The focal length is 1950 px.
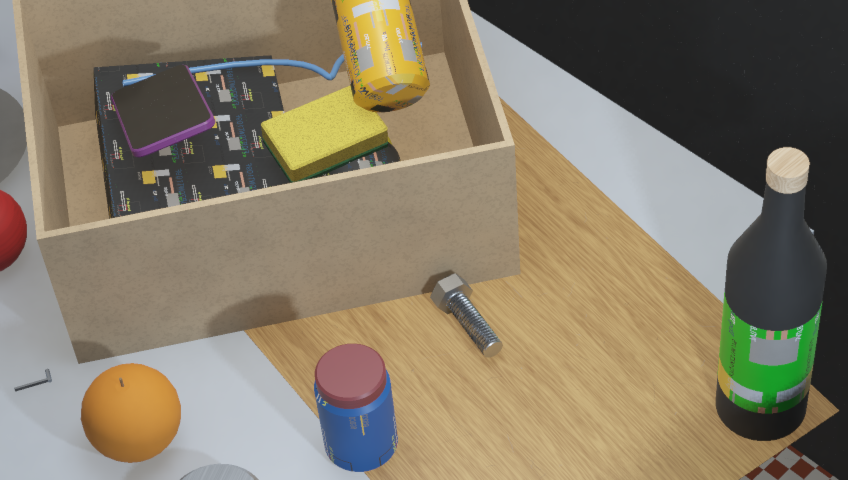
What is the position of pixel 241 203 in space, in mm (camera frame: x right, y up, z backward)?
(-150, 30, -1606)

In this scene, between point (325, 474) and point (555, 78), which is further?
point (555, 78)

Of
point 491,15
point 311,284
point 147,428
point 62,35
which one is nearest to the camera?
point 147,428

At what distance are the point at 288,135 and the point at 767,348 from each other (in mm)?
467

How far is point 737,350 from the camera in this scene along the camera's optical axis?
154.4cm

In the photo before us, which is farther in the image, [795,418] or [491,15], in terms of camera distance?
[491,15]

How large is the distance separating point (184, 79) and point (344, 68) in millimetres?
210

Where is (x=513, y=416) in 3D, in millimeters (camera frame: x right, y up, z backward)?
(76, -149, -1651)

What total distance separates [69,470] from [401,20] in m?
0.480

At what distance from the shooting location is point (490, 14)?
2522mm

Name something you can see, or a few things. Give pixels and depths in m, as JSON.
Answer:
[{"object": "bottle", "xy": [771, 310], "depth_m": 1.485}, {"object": "sponge", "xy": [323, 136], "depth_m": 1.712}]

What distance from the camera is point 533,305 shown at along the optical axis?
67.96 inches

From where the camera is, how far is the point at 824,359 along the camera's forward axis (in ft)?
7.928

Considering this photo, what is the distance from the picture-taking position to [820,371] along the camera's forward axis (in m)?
2.439

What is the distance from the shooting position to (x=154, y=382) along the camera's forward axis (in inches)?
63.46

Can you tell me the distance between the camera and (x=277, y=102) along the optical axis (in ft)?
5.967

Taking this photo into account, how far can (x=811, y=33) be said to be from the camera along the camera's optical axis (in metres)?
2.066

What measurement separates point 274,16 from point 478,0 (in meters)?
0.708
